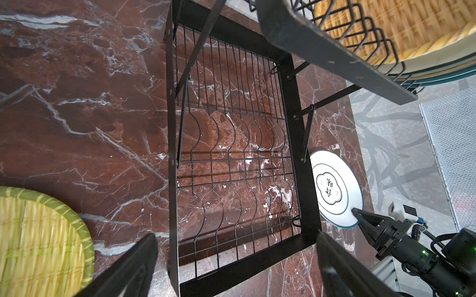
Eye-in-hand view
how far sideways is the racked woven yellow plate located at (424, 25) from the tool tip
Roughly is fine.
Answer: Right by 18 cm
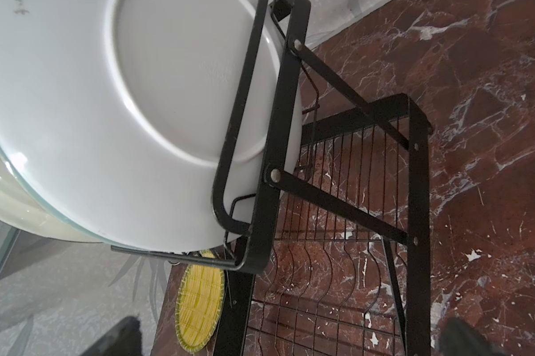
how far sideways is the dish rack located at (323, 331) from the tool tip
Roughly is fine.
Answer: Right by 4 cm
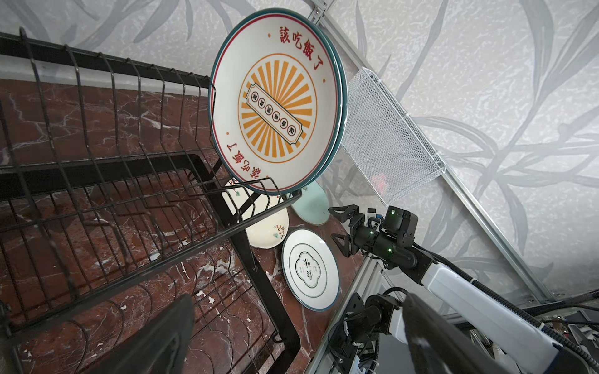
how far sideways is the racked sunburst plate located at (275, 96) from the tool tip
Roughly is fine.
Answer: Left by 3 cm
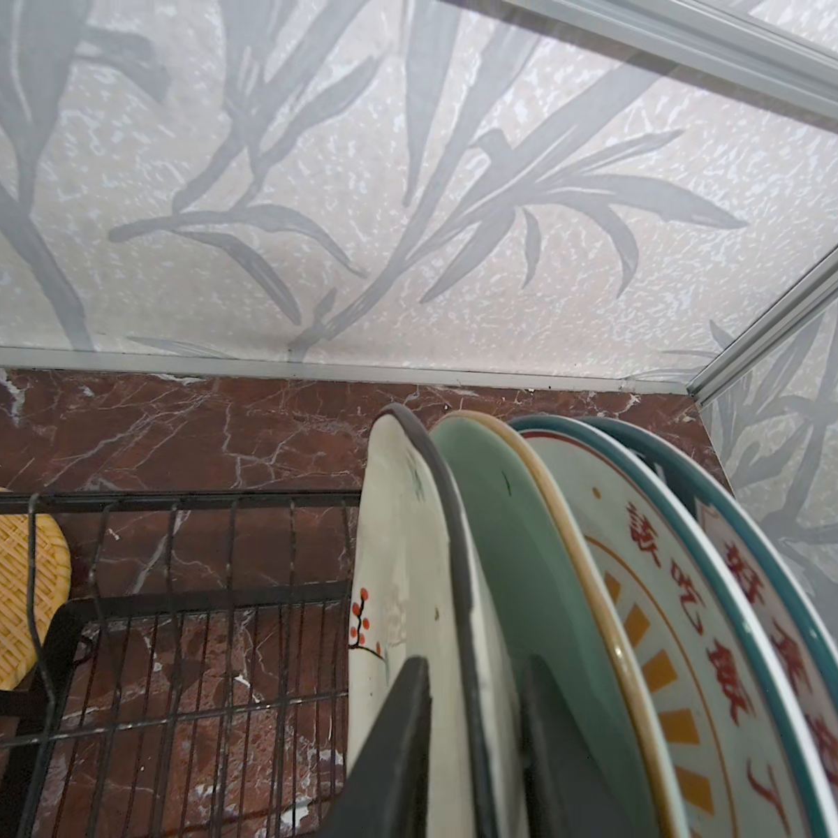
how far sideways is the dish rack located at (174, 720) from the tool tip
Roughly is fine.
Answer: Left by 22 cm
